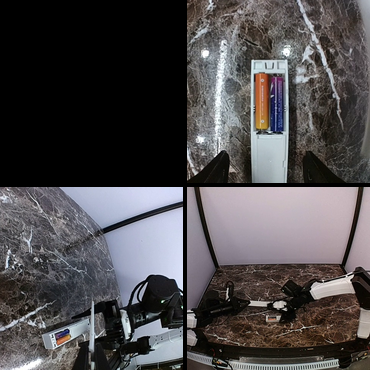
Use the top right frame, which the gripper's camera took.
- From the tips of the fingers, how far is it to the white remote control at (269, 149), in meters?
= 0.008
